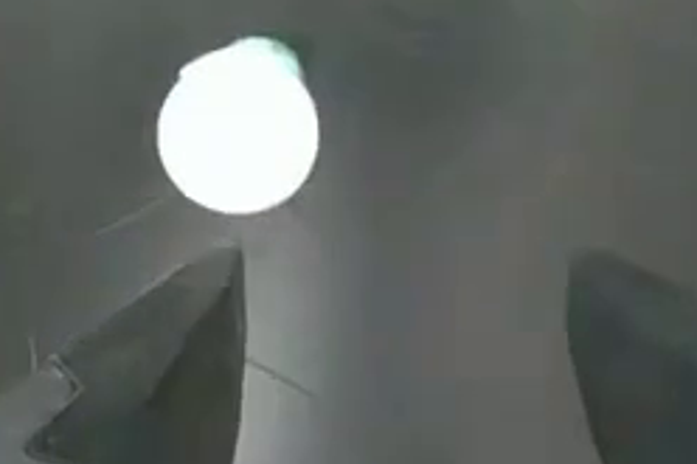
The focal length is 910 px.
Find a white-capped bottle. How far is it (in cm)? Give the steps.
Pixel: (240, 139)
Edges: (206, 54), (268, 208)
Size in the image = √((268 - 206)² + (208 - 54)²) = 166 px
True size ≈ 2.9 cm
Distance from the camera = focal length · true size / size in the image = 910 · 2.9 / 166 = 15.9 cm
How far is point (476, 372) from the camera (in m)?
0.234
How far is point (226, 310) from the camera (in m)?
0.089
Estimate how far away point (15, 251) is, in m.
0.224
